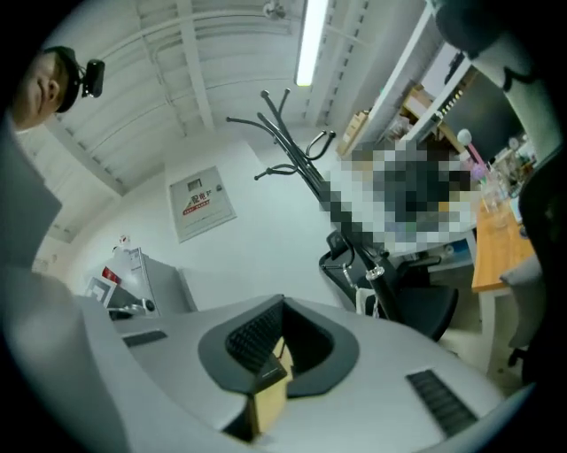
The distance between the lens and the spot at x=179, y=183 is 1016 millimetres.
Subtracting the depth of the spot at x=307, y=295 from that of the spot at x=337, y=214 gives -484 millimetres.
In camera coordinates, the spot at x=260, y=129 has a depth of 1720 millimetres.
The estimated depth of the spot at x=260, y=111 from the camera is 1540 millimetres.
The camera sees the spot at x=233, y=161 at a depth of 1170 millimetres.
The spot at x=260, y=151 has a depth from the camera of 1539 millimetres.
